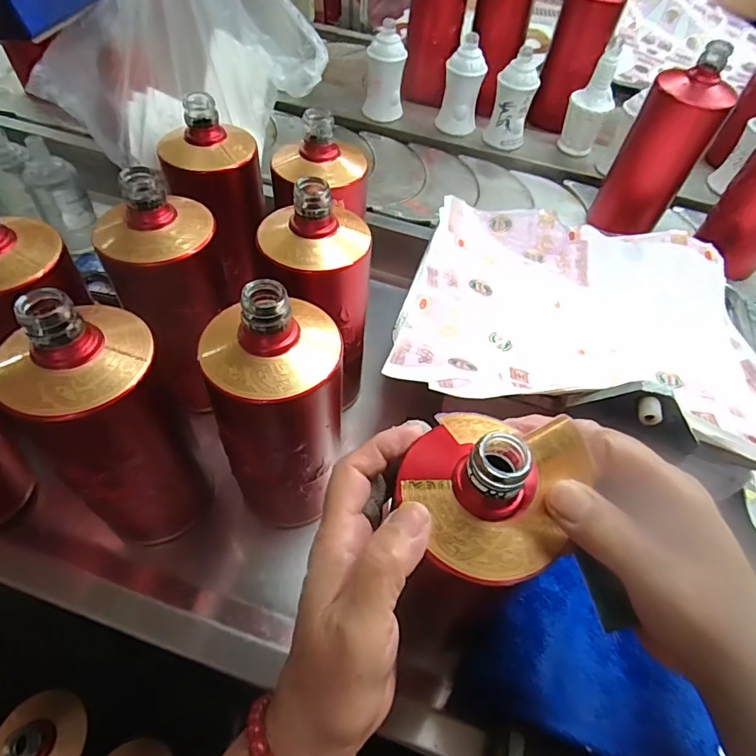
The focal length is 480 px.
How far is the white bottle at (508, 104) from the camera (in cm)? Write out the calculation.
Edge pixels: (529, 44), (498, 150)
Actual span ≈ 15.7 cm
Span in the image = sqrt((529 - 498)^2 + (150 - 44)^2) = 110 px
Distance from the camera = focal length * actual span / span in the image = 480 * 15.7 / 110 = 68.5 cm
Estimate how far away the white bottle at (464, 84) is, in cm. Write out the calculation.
Edge pixels: (474, 32), (452, 136)
Actual span ≈ 15.5 cm
Span in the image = sqrt((474 - 452)^2 + (136 - 32)^2) = 106 px
Distance from the camera = focal length * actual span / span in the image = 480 * 15.5 / 106 = 70.2 cm
